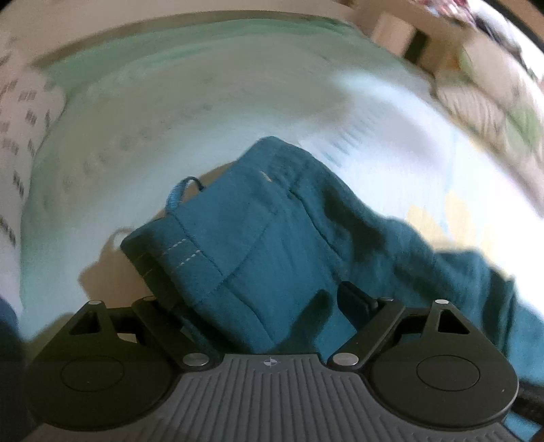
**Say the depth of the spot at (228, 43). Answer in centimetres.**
I'd estimate 38.8 centimetres.

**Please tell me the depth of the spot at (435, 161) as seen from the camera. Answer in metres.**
0.344 metres or so.

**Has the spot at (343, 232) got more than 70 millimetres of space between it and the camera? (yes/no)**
yes

